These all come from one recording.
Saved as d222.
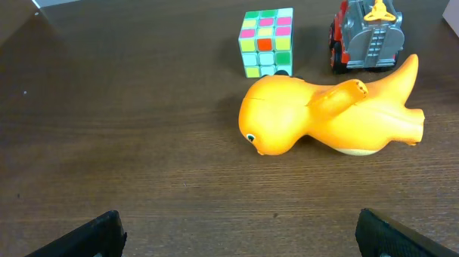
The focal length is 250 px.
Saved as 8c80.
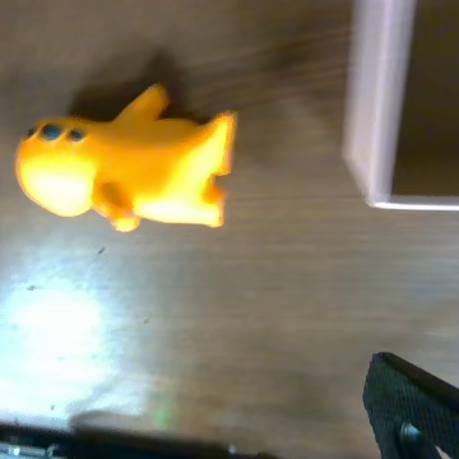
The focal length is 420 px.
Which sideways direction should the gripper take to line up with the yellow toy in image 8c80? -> left
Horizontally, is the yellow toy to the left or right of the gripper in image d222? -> right
